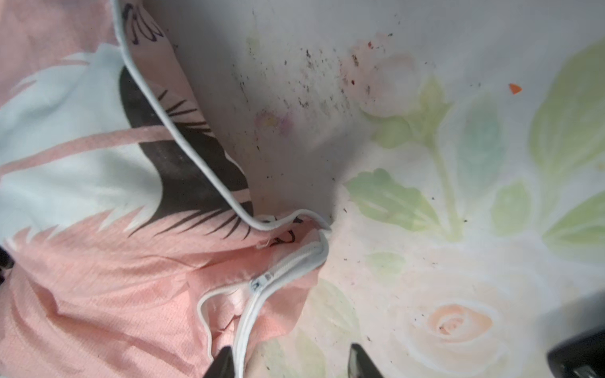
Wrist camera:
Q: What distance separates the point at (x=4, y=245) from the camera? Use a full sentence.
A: Measured from the camera, the point at (x=4, y=245) is 12.9 cm away.
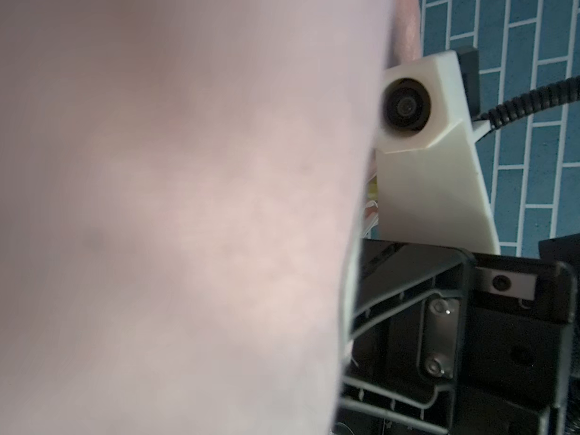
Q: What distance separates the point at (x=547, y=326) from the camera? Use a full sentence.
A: Measured from the camera, the point at (x=547, y=326) is 12.2 cm away.
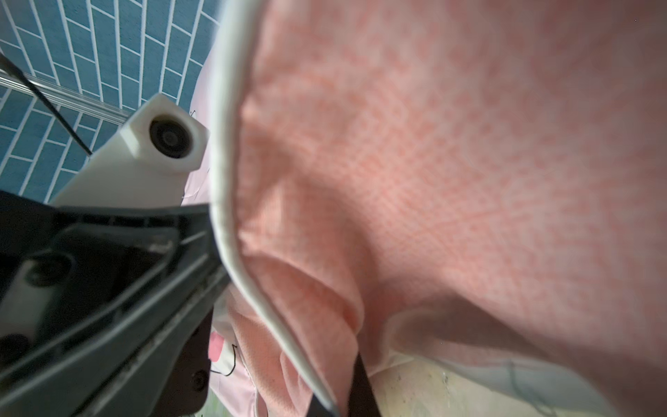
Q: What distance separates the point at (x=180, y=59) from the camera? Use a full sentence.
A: Measured from the camera, the point at (x=180, y=59) is 55.2 cm away.
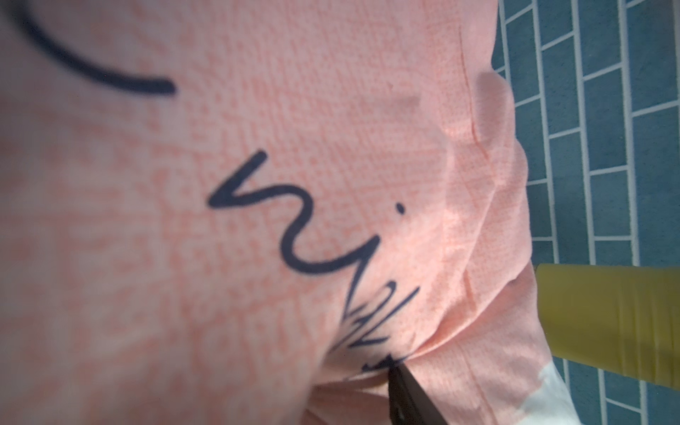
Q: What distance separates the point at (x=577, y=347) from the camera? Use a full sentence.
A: Measured from the camera, the point at (x=577, y=347) is 26.4 cm away.
